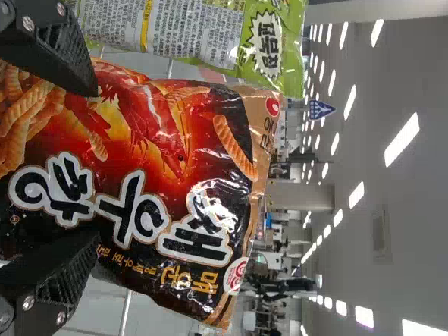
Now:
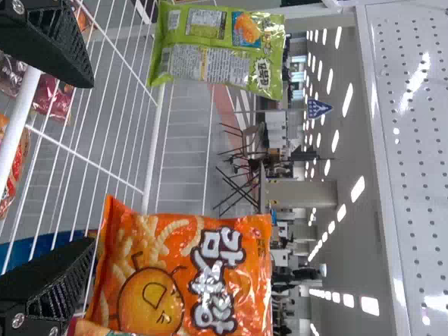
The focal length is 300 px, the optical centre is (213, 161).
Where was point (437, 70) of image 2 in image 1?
out of view
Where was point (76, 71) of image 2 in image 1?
on the gripper
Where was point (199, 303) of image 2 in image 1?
out of view
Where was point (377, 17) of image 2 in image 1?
out of view
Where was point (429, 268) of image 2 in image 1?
out of view
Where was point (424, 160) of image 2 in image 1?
out of view
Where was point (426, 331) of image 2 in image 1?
out of view
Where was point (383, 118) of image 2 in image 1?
out of view
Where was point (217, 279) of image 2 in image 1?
out of view
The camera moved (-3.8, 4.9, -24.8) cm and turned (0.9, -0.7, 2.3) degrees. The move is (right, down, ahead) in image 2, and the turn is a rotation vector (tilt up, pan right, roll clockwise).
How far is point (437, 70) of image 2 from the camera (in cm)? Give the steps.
Match in image 1: out of view, so can't triangulate
Depth by eye: about 44.2 cm
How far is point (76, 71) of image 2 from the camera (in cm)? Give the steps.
Match in image 1: it moves with the camera, so can't triangulate
Depth by eye: about 14.1 cm
